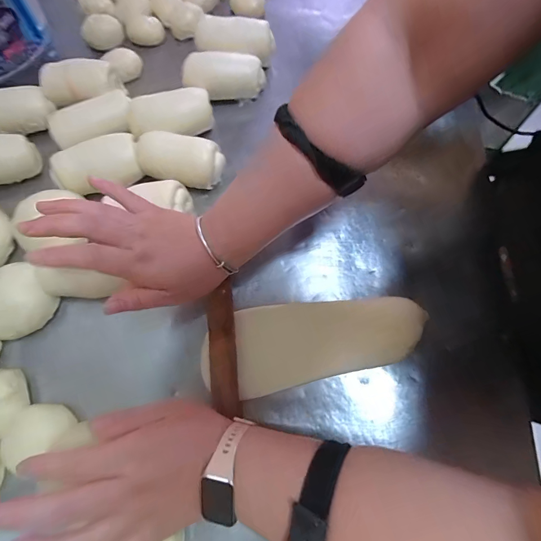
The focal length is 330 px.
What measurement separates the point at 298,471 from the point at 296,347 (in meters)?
0.129

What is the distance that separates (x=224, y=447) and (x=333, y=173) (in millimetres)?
223

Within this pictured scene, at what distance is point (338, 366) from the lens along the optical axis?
32.6 centimetres

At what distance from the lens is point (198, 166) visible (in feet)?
1.214

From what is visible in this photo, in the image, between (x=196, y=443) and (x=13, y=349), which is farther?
(x=13, y=349)

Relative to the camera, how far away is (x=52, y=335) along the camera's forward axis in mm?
349

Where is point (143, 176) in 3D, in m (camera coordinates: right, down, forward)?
(-0.149, -0.110, 0.390)

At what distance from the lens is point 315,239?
1.243 feet

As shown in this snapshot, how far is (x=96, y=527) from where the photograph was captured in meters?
0.212

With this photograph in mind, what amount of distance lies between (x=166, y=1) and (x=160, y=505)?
1.966 ft

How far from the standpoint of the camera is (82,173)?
373 mm

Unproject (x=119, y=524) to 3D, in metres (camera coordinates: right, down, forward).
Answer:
(-0.099, 0.166, 0.217)

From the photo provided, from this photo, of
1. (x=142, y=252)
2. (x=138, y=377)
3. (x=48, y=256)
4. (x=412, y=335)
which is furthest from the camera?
(x=138, y=377)

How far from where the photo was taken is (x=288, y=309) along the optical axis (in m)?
0.346

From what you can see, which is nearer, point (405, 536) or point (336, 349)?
point (405, 536)

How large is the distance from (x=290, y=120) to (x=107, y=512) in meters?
0.297

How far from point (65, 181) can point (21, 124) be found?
117 millimetres

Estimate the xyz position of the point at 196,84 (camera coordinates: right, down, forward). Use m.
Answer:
(-0.091, -0.229, 0.408)

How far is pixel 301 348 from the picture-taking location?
1.091ft

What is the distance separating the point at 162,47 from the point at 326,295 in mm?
418

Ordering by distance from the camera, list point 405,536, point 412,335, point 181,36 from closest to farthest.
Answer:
point 405,536, point 412,335, point 181,36

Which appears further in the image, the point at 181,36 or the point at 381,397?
the point at 181,36

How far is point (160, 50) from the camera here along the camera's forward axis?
467 mm
